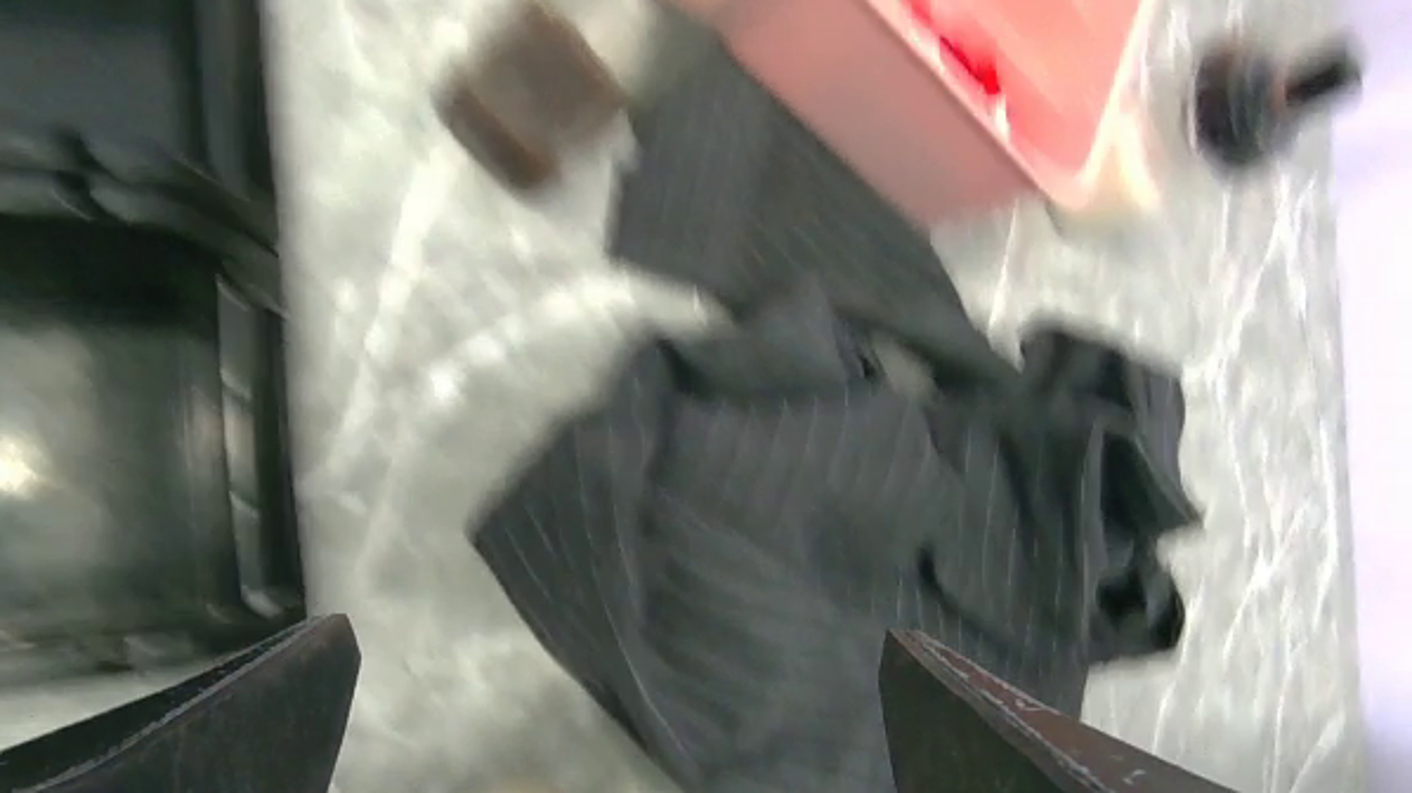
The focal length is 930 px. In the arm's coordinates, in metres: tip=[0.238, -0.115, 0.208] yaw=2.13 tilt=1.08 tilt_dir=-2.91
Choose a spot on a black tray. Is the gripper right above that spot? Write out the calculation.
Black tray: pixel (97, 494)
Where the gripper would land: (336, 633)
Gap right in the picture ~ -0.074 m
Gap up in the picture ~ 0.042 m
Picture right, in the arm's axes = (cos(yaw), sin(yaw)) = (cos(2.13), sin(2.13)) = (-0.531, 0.848)
Picture up, in the arm's axes = (-sin(yaw), cos(yaw)) = (-0.848, -0.531)
Move = gap right * picture right + gap up * picture up = -0.074 * (-0.531, 0.848) + 0.042 * (-0.848, -0.531) = (0.004, -0.085) m
Goal = tip + move = (0.238, -0.115) + (0.004, -0.085) = (0.242, -0.200) m
Distance to move = sqrt(0.004**2 + (-0.085)**2) = 0.085 m
Lined up (within 0.02 m)? 0.085 >= 0.02, so no
